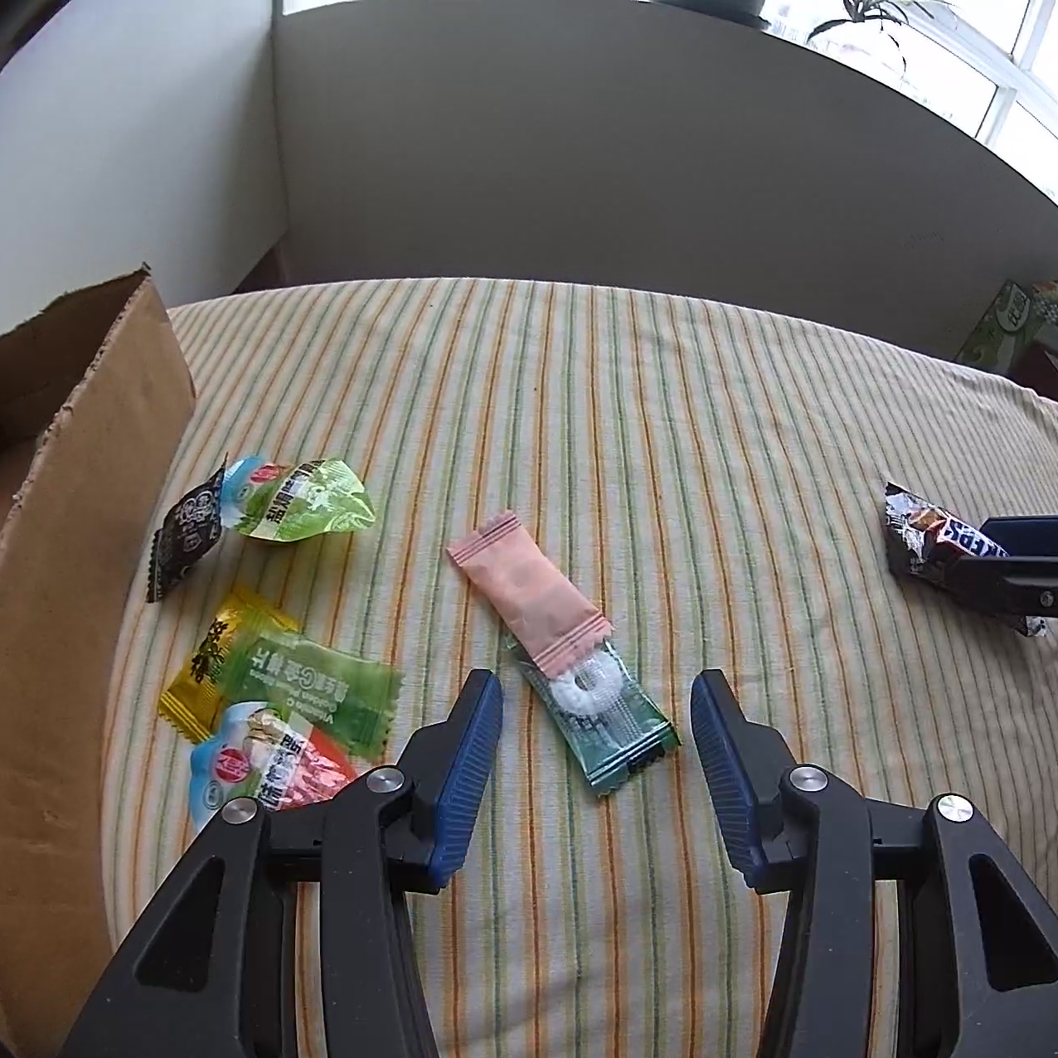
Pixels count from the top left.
Question: Scanning the image like a line of Arabic text, which would you come to first, the pink sachet at (530,593) or the green mint packet at (341,694)?
Answer: The pink sachet

Question: From this camera angle, which side of the green mint packet at (341,694) should you search to find the pink sachet at (530,593): right or left?
Answer: Right

